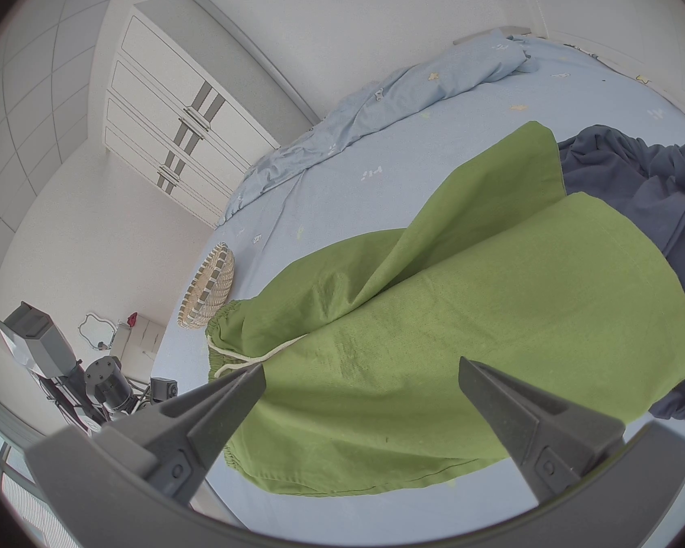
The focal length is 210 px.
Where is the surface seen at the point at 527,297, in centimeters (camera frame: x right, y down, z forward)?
(11.8, 1.6, 10.5)

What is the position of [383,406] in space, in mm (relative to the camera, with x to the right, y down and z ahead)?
(34, 117, 164)

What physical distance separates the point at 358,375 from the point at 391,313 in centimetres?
6.6

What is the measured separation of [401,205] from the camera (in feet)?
1.015

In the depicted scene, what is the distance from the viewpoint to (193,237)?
2082mm

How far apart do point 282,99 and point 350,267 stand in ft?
5.537

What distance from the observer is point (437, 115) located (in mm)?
383

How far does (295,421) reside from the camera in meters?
0.189

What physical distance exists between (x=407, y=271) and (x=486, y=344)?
87mm

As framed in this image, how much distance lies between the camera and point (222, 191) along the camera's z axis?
1647 mm

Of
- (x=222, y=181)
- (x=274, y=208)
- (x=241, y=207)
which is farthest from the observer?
(x=222, y=181)

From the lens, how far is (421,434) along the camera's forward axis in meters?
0.122

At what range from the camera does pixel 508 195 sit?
0.139 metres

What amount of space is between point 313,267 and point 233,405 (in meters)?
0.173

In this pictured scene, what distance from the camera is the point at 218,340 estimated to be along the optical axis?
10.73 inches

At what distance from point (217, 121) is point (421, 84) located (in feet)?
4.276

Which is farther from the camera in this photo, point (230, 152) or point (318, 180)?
point (230, 152)

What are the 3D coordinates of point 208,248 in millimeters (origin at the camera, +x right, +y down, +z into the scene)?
(-771, -138, 1084)

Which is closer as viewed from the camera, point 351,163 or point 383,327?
point 383,327

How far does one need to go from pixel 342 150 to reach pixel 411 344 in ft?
1.984

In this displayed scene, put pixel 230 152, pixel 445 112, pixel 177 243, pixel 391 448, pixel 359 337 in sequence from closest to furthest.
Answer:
1. pixel 391 448
2. pixel 359 337
3. pixel 445 112
4. pixel 230 152
5. pixel 177 243

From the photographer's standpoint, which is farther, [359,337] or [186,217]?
[186,217]

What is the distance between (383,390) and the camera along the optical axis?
0.168 meters
